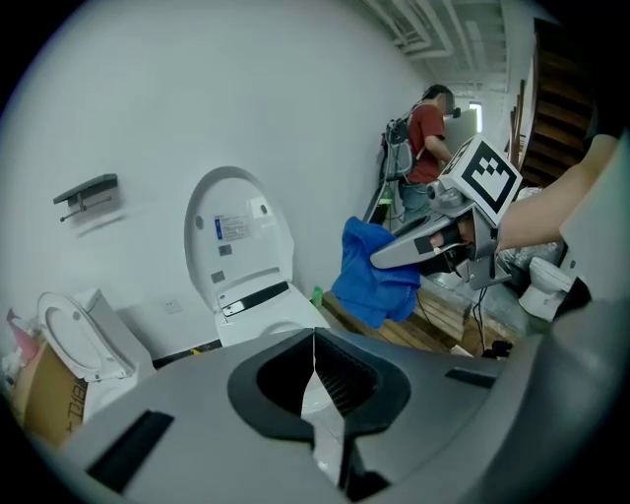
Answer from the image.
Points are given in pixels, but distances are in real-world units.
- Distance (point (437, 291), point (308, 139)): 145.8 centimetres.
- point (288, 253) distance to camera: 68.8 centimetres.
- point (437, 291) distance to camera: 102.7 centimetres.
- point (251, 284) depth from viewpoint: 63.6 centimetres.
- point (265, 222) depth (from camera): 64.0 centimetres.
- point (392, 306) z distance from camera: 18.0 centimetres.
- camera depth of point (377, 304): 19.0 centimetres.
